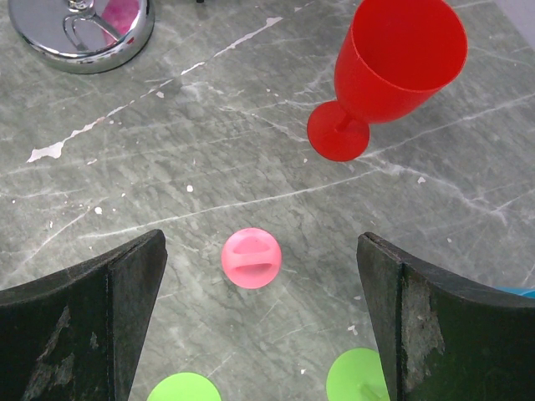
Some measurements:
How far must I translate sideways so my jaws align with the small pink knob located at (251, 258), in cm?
left 1.2
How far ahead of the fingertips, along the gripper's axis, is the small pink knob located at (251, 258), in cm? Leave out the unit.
2.5
